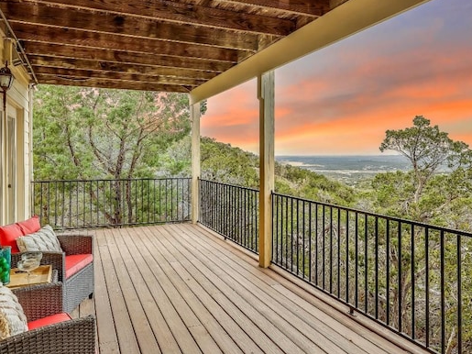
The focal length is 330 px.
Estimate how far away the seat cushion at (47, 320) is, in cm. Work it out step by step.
Endpoints: (27, 326), (69, 315)
Physical size ≈ 24.2 cm
Size in the image = √((69 − 27)² + (326 − 315)²) = 43 px
Distance = focal length × physical size ÷ size in the image = 330 × 24.2 ÷ 43 = 185.7 cm
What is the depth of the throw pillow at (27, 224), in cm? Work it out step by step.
Endpoints: (19, 229), (40, 220)
Physical size ≈ 20.7 cm
Size in the image = √((40 − 19)² + (229 − 220)²) = 23 px
Distance = focal length × physical size ÷ size in the image = 330 × 20.7 ÷ 23 = 297.0 cm
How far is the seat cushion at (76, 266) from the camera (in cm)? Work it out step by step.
Endpoints: (64, 260), (92, 260)
Physical size ≈ 24.9 cm
Size in the image = 92 − 64 = 28 px
Distance = focal length × physical size ÷ size in the image = 330 × 24.9 ÷ 28 = 293.5 cm
